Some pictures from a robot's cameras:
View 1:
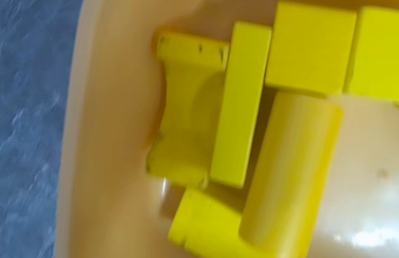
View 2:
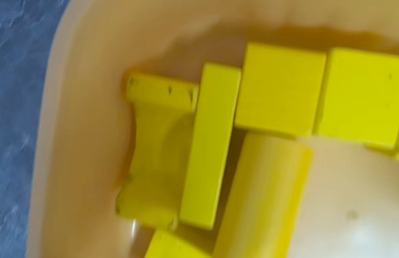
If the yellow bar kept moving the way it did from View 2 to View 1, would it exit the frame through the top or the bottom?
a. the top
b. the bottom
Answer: a
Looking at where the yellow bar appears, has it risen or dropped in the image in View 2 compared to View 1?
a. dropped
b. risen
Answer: a
